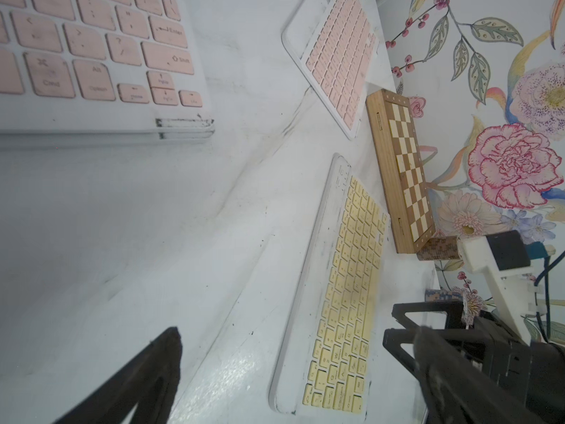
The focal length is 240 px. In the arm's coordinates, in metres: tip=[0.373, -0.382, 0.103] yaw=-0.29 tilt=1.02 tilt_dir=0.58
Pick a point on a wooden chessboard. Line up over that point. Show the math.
Wooden chessboard: pixel (392, 128)
Where the gripper would land: (201, 313)
Error right in the picture ~ 0.259 m
Error up in the picture ~ 0.221 m
Picture right, in the arm's axes = (cos(yaw), sin(yaw)) = (cos(-0.29), sin(-0.29)) = (0.958, -0.286)
Picture up, in the arm's axes = (-sin(yaw), cos(yaw)) = (0.286, 0.958)
Move = error right * picture right + error up * picture up = 0.259 * (0.958, -0.286) + 0.221 * (0.286, 0.958) = (0.311, 0.138) m
New position = tip + move = (0.373, -0.382) + (0.311, 0.138) = (0.684, -0.244) m
Distance to move = sqrt(0.311**2 + 0.138**2) = 0.340 m
Lined up already (within 0.02 m)? 0.340 >= 0.02, so no
